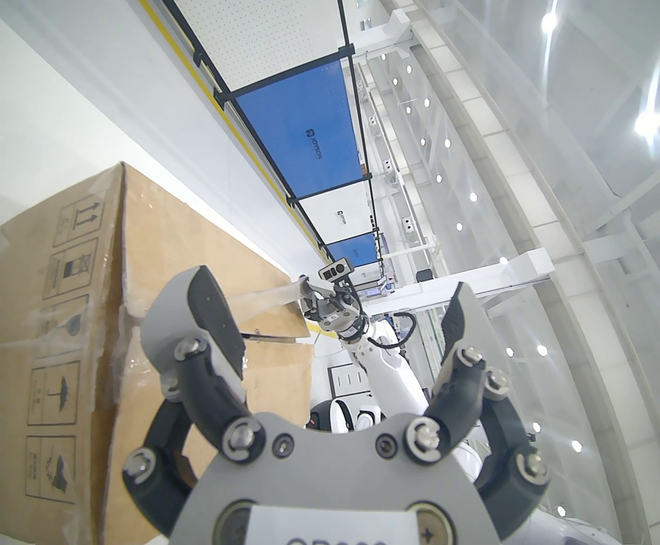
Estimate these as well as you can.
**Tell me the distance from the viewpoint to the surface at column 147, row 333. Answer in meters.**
Around 0.079 m.

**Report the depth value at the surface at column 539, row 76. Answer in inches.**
It's about 134.3 in away.

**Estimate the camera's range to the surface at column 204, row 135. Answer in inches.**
66.9 in from the camera.

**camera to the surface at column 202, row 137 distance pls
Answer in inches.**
About 65.8 in.

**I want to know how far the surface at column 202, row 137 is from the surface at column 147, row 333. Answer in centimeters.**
That's roughly 205.7 cm.

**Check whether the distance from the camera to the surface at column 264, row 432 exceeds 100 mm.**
No.

